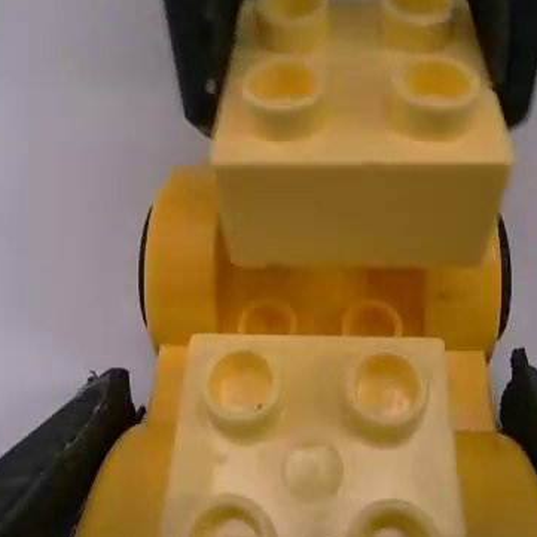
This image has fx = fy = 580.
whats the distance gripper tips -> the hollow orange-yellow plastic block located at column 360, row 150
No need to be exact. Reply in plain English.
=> Measured at the fingertips, my distance to the hollow orange-yellow plastic block located at column 360, row 150 is 0.05 meters.
